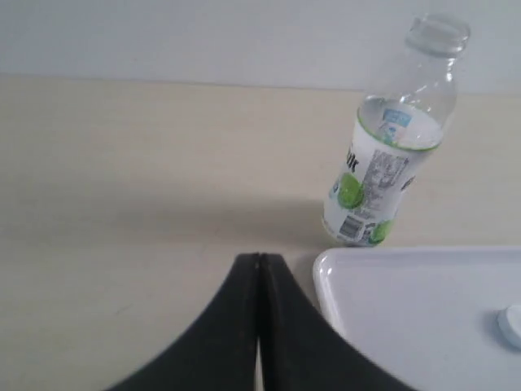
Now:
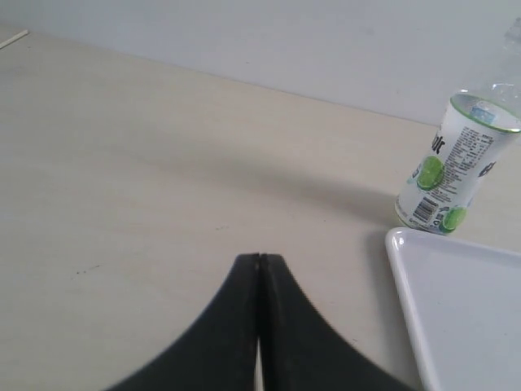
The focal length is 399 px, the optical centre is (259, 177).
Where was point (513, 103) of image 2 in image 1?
[426, 114]
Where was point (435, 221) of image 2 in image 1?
[362, 236]
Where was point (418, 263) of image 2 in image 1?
[348, 292]
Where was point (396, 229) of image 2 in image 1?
[323, 254]
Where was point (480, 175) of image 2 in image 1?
[402, 189]
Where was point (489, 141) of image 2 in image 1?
[404, 161]
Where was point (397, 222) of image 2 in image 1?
[326, 238]
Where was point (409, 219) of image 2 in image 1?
[336, 236]
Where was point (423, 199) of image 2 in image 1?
[347, 217]
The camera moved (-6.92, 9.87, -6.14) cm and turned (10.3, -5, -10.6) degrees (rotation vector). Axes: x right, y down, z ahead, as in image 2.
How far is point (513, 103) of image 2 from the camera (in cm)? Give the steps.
In image 1: (426, 114)
Lens distortion: small
Without the rotation = (426, 114) rotated by (-10.3, 5, 10.6) degrees = (470, 221)
Shift in y = 221 - 103 = 118 px
Pixels from centre = 221 - 177 = 44 px
Depth = (focal length * move down - pixels from centre * move ahead) / shift = (399 * 9.87 - 44 * (-6.14)) / 118 = (3938.13 - (-270.16)) / 118 = 4208.29 / 118 = 35.7 cm
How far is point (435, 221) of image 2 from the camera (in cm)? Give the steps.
In image 1: (362, 236)
Lens distortion: small
Without the rotation = (362, 236) rotated by (-10.3, 5, 10.6) degrees = (385, 338)
Shift in y = 338 - 221 = 117 px
Pixels from centre = 338 - 177 = 161 px
Depth = (focal length * move down - pixels from centre * move ahead) / shift = (399 * 9.87 - 161 * (-6.14)) / 117 = (3938.13 - (-988.54)) / 117 = 4926.67 / 117 = 42.1 cm
